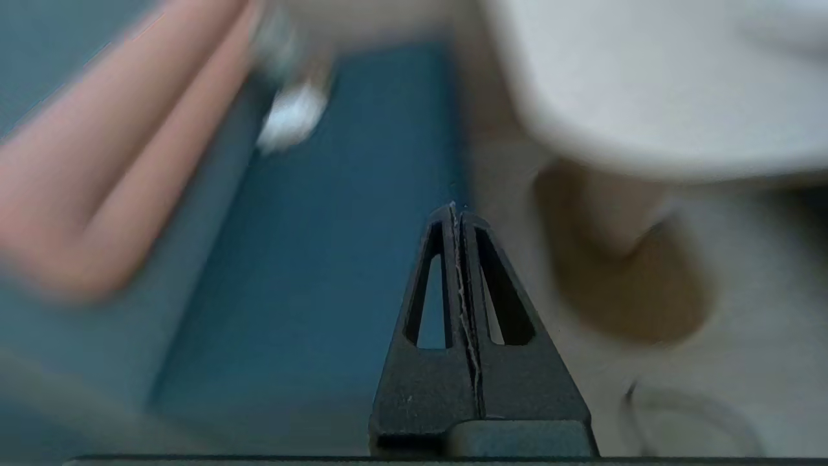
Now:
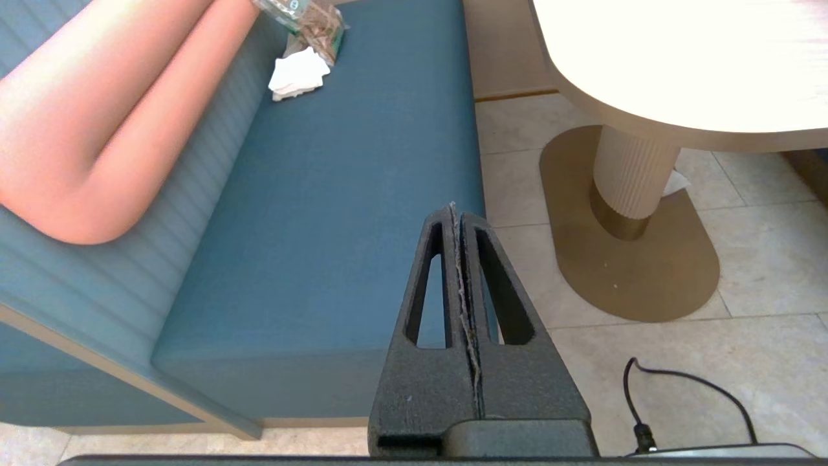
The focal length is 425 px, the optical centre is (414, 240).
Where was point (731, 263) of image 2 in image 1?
[724, 289]
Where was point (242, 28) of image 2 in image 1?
[235, 85]
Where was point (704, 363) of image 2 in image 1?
[705, 389]
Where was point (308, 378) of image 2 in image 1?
[307, 425]
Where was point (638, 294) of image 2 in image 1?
[633, 323]
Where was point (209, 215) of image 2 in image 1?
[204, 264]
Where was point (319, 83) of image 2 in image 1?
[309, 134]
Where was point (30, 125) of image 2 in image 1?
[31, 185]
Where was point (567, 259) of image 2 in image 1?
[561, 291]
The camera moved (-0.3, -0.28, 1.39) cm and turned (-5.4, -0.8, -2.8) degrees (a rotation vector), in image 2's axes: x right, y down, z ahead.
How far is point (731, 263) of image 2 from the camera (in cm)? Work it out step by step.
In image 1: (724, 289)
Lens distortion: small
With the camera's turn undone = (724, 289) rotated by (5.4, 0.8, 2.8) degrees = (729, 264)
Shift in x = 729 - 731 = -2 px, too small to triangulate
Depth ≈ 106.1 cm
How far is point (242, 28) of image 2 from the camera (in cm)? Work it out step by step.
In image 1: (235, 85)
Lens distortion: small
With the camera's turn undone = (235, 85) rotated by (5.4, 0.8, 2.8) degrees = (244, 30)
Shift in x = 244 - 242 = 2 px, too small to triangulate
Depth ≈ 90.0 cm
